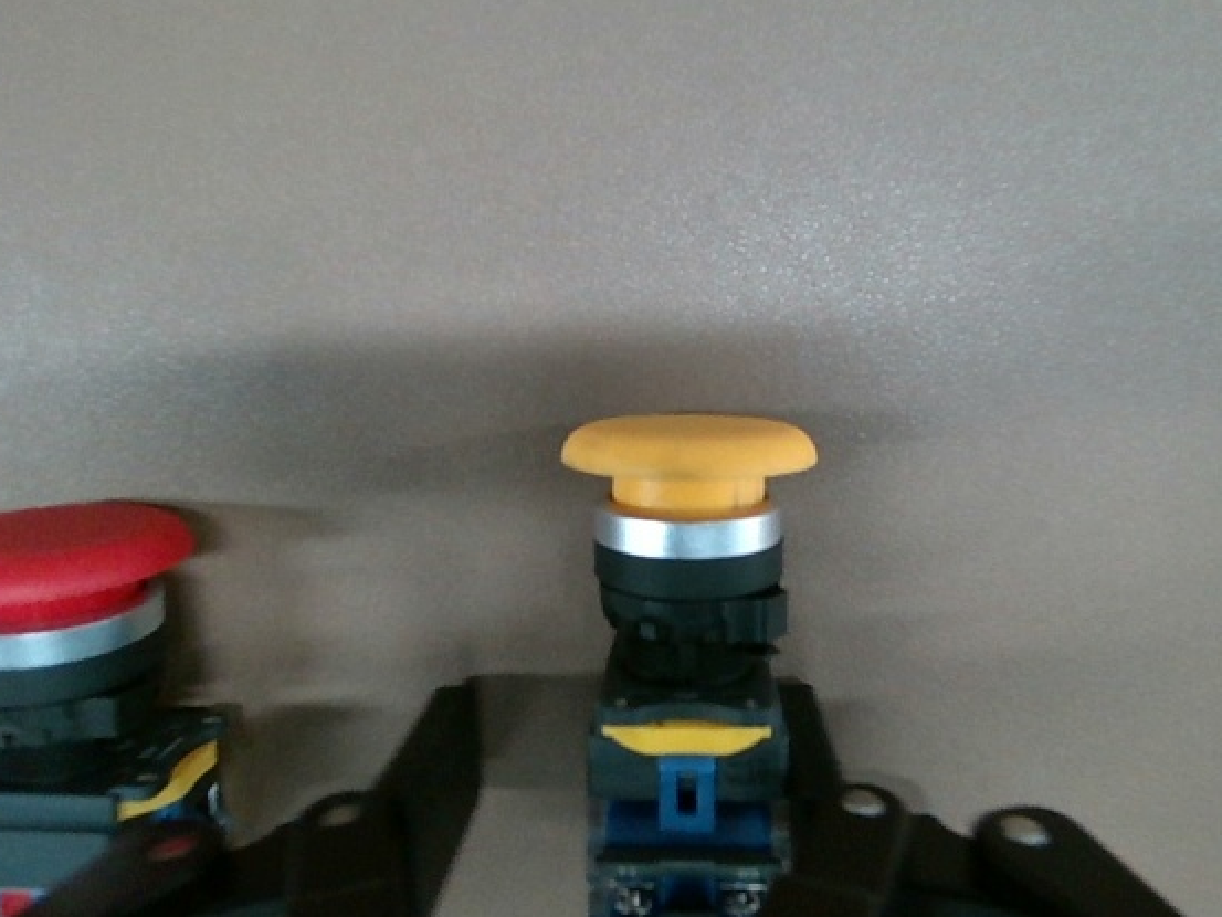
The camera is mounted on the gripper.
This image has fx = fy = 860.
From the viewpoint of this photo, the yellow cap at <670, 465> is 13 centimetres away.
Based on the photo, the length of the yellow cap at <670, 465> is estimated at 4 centimetres.
